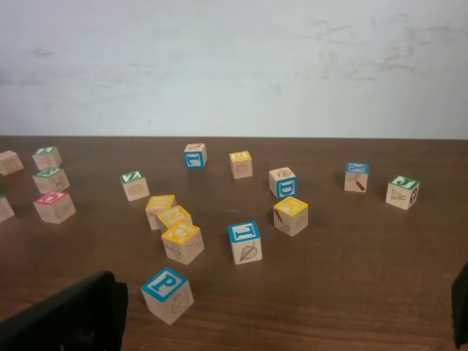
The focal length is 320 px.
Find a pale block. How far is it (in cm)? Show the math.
Pixel: (166, 292)
Endpoints: (150, 311), (184, 277)
Span in pixels = sqrt((184 - 150)^2 + (311 - 277)^2) = 48 px
Physical span ≈ 4.2 cm
Distance = focal length * physical span / span in pixels = 320 * 4.2 / 48 = 28.0 cm
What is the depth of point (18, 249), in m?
0.38
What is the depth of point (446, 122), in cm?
57.3
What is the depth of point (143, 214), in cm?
42.4
